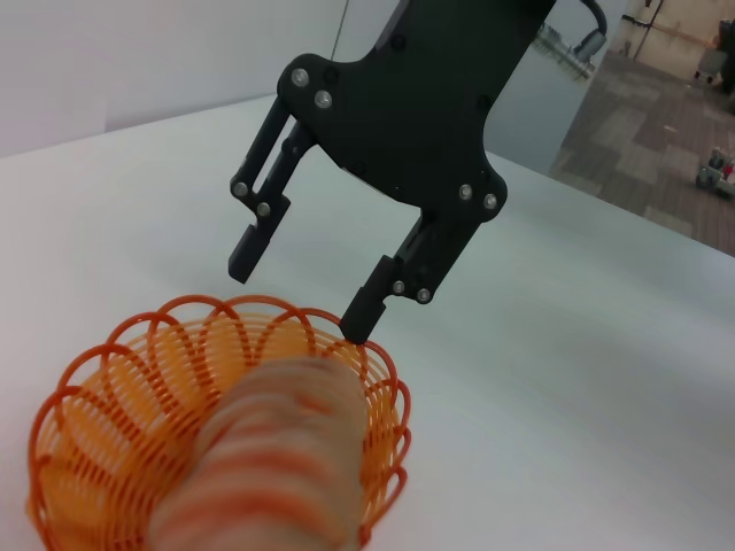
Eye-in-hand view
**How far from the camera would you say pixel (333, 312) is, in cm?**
43.9

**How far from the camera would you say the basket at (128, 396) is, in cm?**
29.0

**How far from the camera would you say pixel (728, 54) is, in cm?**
507.6

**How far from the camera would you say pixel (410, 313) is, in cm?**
46.5

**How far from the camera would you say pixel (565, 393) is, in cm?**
43.9

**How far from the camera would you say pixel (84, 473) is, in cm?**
25.9

